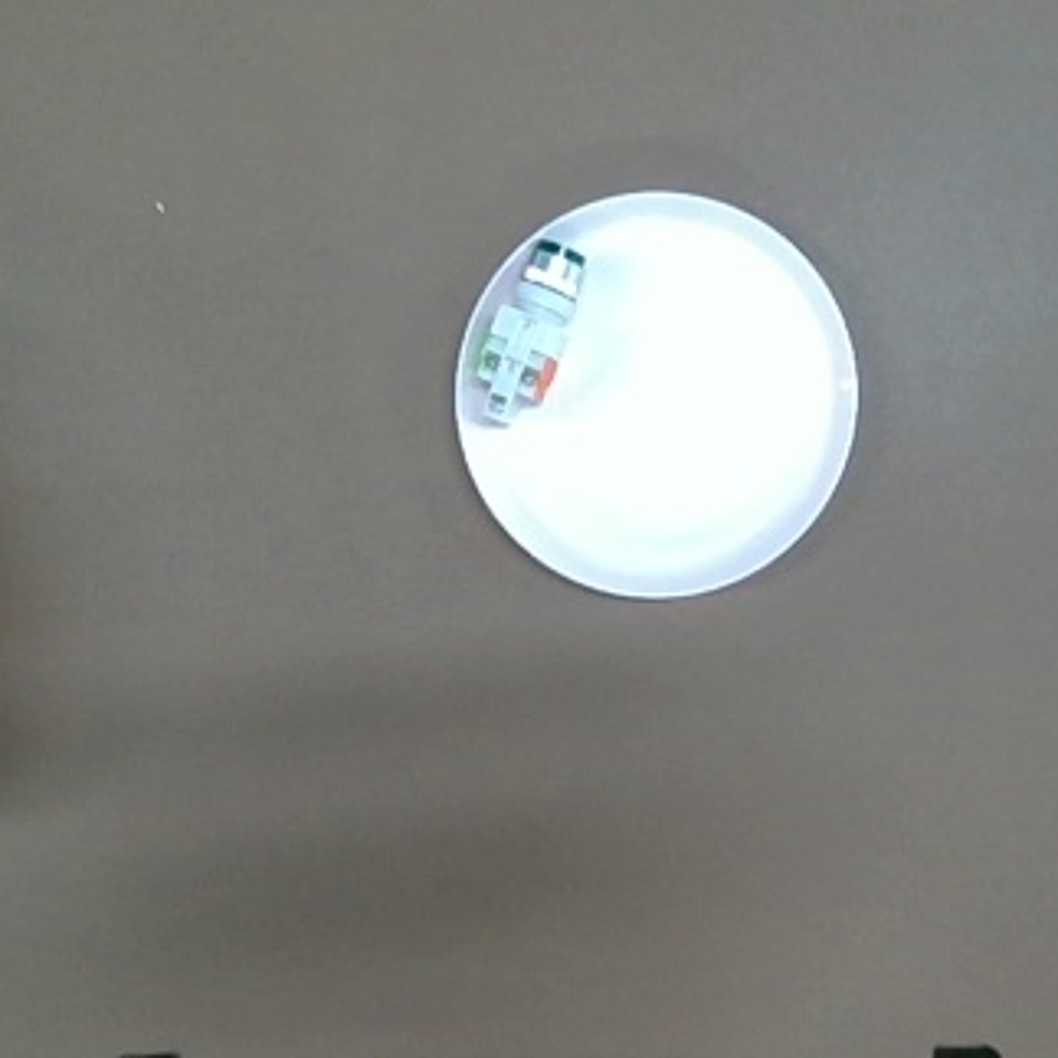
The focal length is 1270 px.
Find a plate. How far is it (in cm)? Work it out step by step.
Pixel: (682, 447)
Endpoints: (656, 194), (656, 597)
Size in pixels = 597 − 194 = 403 px
Real size ≈ 18.4 cm
Depth = focal length × real size ÷ size in pixels = 1270 × 18.4 ÷ 403 = 58.0 cm
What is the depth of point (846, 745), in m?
0.61
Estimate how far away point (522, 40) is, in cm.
57.9
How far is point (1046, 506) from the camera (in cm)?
59.8
